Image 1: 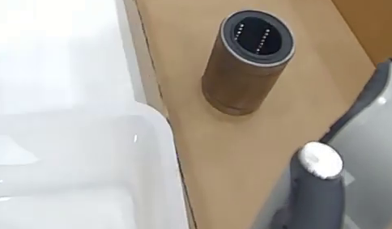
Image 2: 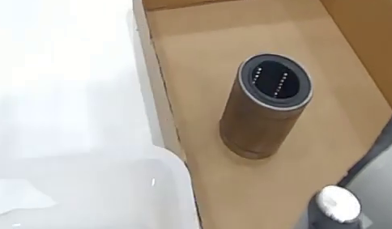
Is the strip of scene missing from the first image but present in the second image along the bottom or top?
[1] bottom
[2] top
2
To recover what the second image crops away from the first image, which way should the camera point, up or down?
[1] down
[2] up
1
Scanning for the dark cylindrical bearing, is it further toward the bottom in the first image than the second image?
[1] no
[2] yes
1
